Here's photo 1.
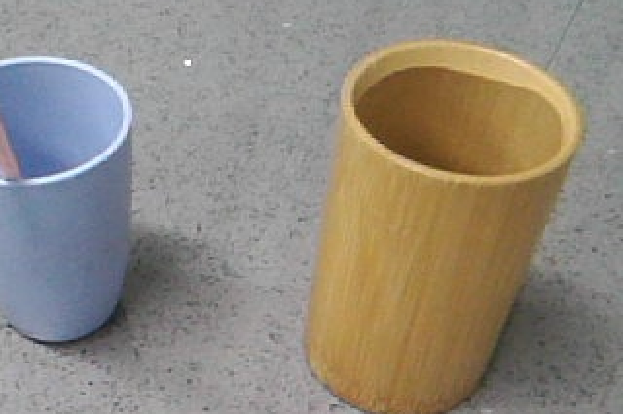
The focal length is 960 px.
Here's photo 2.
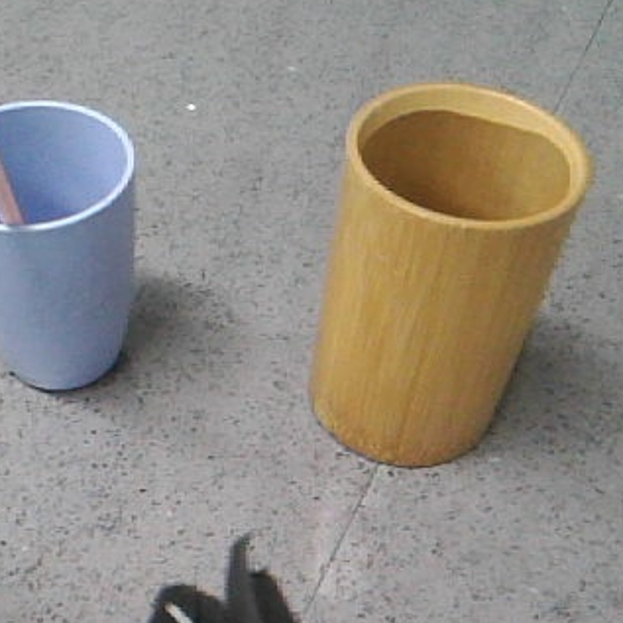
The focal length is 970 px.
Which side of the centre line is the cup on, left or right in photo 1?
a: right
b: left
b: left
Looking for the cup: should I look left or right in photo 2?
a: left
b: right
a: left
